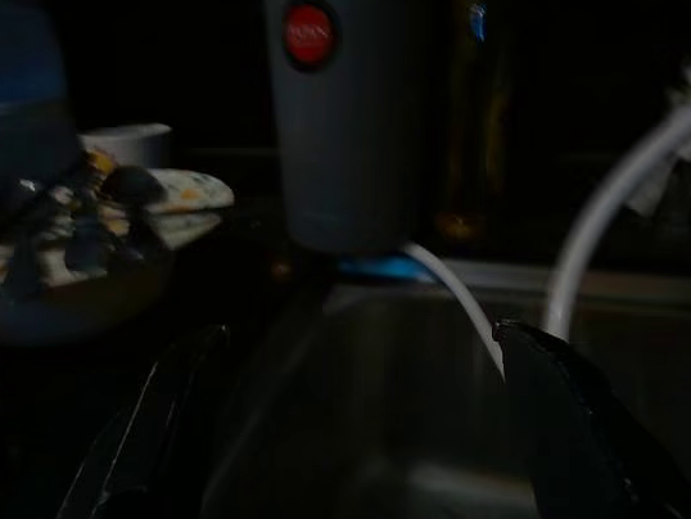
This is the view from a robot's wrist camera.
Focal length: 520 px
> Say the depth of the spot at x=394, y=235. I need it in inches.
15.6 inches
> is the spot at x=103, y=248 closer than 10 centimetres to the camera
No
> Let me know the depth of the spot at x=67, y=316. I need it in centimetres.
25.0 centimetres
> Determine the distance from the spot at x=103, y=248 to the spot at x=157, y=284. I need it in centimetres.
4.5 centimetres
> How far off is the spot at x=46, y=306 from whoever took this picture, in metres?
0.239 metres
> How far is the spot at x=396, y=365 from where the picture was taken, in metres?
0.398 metres
